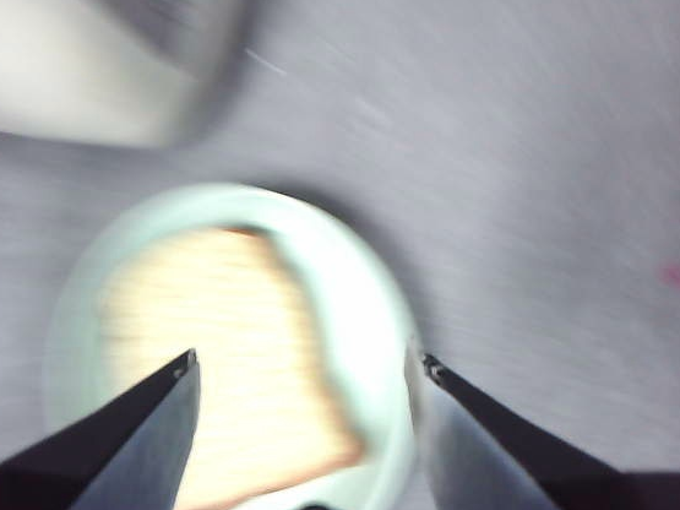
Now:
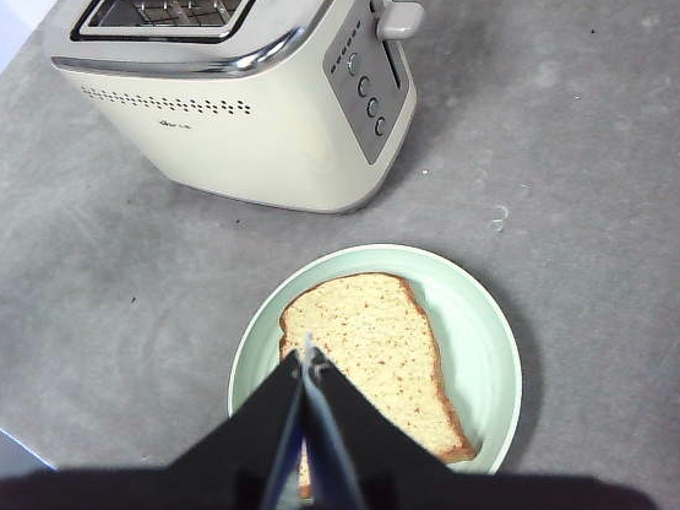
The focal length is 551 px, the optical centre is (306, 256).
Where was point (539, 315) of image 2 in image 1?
[429, 258]
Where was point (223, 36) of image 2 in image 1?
out of view
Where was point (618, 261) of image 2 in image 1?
[522, 171]
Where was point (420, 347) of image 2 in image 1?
[287, 328]
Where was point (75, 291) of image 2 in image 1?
out of view
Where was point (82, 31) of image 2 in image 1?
out of view
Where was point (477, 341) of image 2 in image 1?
[355, 304]
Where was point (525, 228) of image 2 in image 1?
[402, 137]
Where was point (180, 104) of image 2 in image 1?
out of view
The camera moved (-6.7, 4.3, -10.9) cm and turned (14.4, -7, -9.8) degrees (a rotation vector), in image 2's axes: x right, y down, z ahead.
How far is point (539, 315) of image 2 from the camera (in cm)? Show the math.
Same point in image 1: (429, 258)
Lens distortion: small
Corrected for the turn = (429, 258) rotated by (-14.4, 7, 9.8) degrees = (494, 431)
Shift in y = 431 - 315 = 116 px
Pixels from centre = 431 - 256 = 175 px
Depth = (focal length * move down - pixels from centre * move ahead) / shift = (551 * 4.3 - 175 * (-10.9)) / 116 = (2369.3 - (-1907.5)) / 116 = 4276.8 / 116 = 36.9 cm
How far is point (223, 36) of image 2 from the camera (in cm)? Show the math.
Same point in image 1: out of view, so can't triangulate
Estimated depth ~ 34.2 cm
